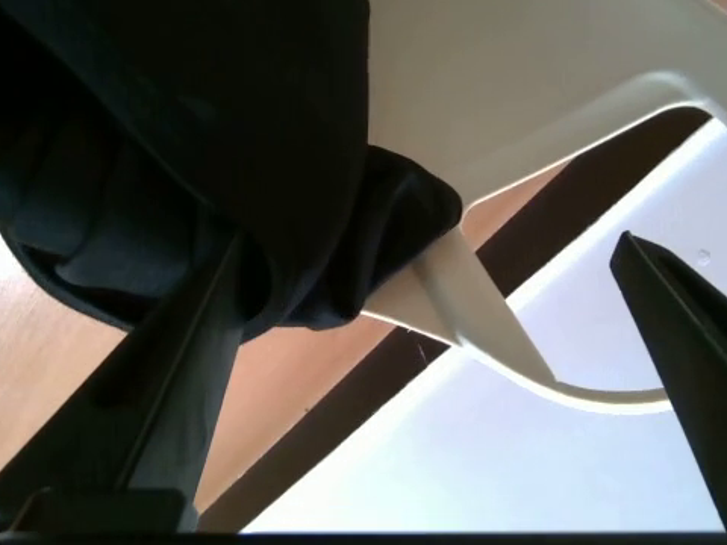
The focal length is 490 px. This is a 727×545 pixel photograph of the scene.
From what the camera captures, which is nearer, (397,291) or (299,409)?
(397,291)

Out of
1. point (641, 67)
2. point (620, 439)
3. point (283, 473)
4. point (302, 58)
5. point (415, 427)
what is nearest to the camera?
point (302, 58)

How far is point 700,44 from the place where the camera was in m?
0.183

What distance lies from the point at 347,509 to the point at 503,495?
29.2 cm

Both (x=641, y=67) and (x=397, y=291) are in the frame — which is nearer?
(x=397, y=291)

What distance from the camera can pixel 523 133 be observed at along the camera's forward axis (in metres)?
0.197

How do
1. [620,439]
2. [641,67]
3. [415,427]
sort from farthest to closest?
[415,427]
[620,439]
[641,67]

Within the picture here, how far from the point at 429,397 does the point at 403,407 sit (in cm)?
5.0

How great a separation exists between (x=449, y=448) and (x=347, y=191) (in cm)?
59.3

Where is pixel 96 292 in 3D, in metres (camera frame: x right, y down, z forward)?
(-0.089, 0.007, 0.169)

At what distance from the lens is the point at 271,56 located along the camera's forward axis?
15.6 centimetres

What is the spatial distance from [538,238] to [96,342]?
567 mm

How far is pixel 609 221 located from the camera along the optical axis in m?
0.571

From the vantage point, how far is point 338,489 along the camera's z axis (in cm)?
79.4

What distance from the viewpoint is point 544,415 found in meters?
0.572

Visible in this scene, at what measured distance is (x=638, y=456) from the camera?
481 millimetres

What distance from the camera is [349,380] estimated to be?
2.707 feet

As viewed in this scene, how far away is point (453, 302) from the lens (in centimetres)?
15.8

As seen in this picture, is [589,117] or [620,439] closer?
[589,117]

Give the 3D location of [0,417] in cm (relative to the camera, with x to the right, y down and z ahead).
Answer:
(-43.3, 17.4, 61.0)

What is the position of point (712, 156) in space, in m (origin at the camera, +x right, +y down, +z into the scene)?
(0.381, -0.127, 0.500)

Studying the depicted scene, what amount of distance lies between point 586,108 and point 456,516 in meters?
0.581

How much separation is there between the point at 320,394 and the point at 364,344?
0.135 m
